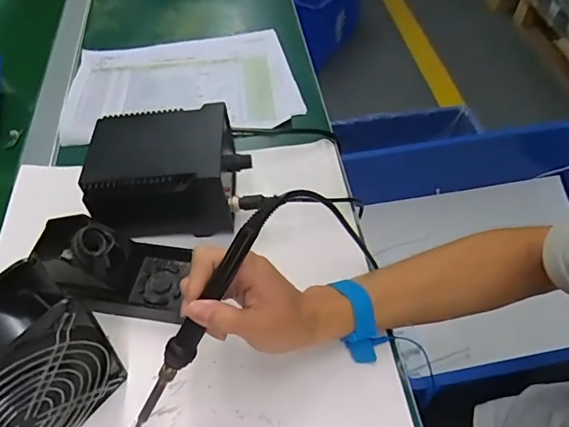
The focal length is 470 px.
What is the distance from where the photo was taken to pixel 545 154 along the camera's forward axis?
858mm

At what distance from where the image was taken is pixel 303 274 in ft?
1.751

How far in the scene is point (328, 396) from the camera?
39.1 cm

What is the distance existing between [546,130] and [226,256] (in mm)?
712

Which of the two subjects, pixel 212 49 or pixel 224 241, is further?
pixel 212 49

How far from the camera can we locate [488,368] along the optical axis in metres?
0.574

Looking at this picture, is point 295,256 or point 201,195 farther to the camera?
point 295,256

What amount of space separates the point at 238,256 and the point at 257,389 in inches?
5.57

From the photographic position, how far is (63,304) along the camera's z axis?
0.944 ft

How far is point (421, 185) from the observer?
89.4 cm

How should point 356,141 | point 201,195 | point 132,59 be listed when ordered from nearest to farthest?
point 201,195 < point 132,59 < point 356,141

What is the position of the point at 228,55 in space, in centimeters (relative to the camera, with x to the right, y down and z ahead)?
(-8.4, -23.4, 70.2)

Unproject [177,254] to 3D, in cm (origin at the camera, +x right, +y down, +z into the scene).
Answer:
(-10.8, 4.2, 46.5)

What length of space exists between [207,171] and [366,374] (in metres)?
0.230

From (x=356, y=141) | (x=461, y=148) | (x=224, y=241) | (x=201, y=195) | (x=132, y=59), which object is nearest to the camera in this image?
(x=201, y=195)

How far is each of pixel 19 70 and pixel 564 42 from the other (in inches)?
79.49

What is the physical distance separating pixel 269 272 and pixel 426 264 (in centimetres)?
16.3

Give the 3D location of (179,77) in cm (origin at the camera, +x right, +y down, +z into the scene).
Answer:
(-15.3, -19.6, 68.1)

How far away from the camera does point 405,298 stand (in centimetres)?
41.3

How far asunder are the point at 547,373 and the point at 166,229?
47.4 cm

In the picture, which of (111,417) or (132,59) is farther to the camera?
(132,59)

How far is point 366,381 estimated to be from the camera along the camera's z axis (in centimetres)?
39.8

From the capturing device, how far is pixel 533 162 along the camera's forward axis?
87.0 centimetres
